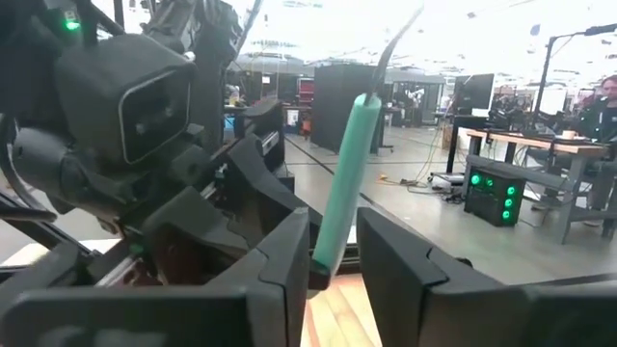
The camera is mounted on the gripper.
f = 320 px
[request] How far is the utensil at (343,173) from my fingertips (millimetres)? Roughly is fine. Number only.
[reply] 20
